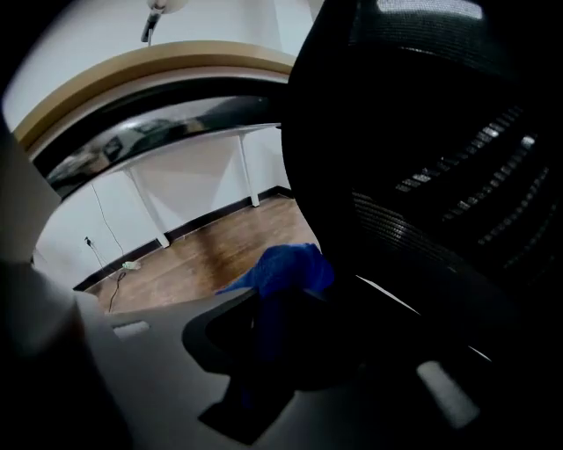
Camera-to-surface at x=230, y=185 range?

It's about 114.8 centimeters away.

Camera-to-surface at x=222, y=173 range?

It's about 105.6 centimeters away.

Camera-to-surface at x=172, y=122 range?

It's about 5.4 centimeters away.

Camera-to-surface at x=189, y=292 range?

It's about 61.8 centimeters away.

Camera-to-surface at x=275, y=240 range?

It's about 92.3 centimeters away.

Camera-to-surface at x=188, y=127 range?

It's about 6.2 centimeters away.

